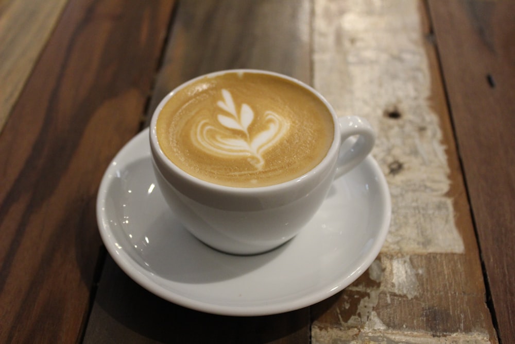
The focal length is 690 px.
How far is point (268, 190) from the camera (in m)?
0.346
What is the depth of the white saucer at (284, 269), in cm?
35.4
